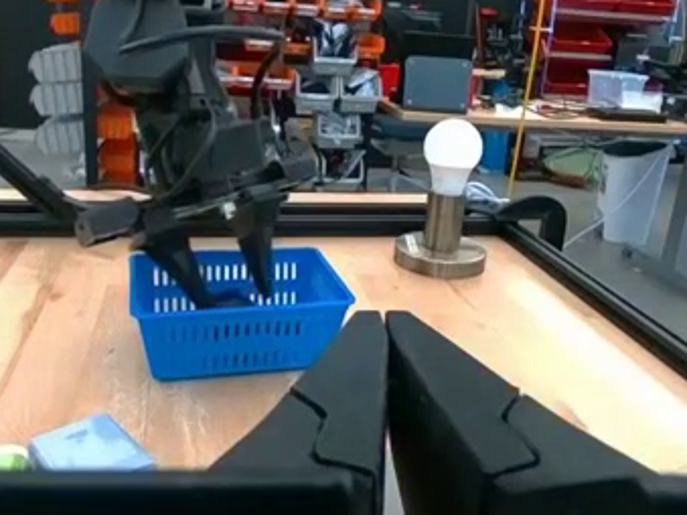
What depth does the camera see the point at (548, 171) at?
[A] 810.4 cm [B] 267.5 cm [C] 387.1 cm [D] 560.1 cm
[C]
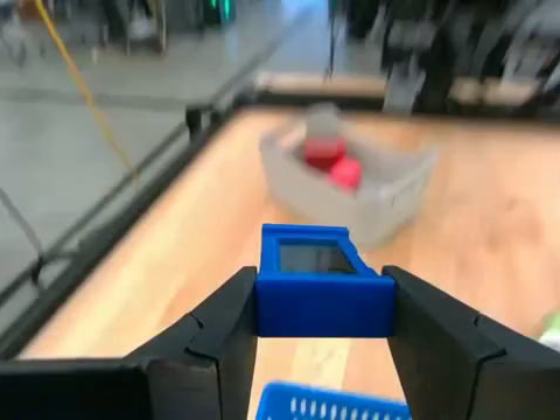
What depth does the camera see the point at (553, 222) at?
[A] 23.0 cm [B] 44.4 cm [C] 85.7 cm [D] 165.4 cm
[B]
